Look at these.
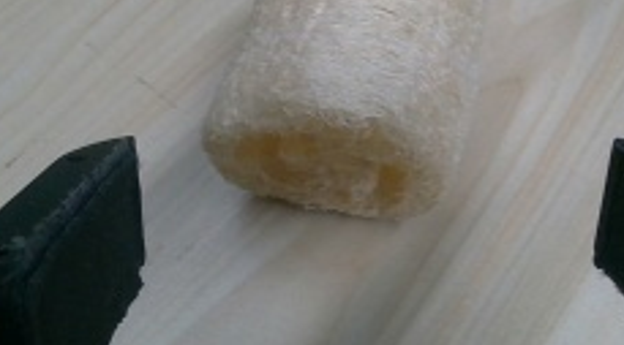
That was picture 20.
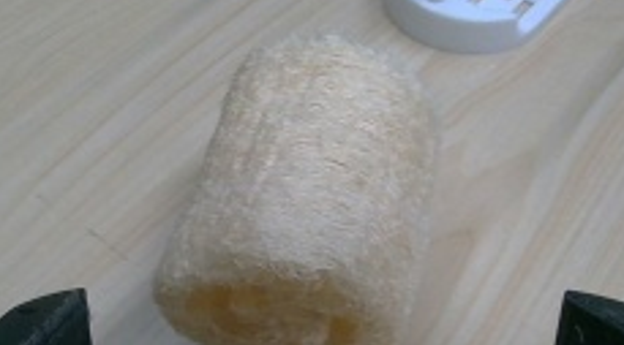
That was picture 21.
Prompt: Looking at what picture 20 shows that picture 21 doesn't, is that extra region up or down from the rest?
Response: Down

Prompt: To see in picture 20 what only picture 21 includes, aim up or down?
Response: Up

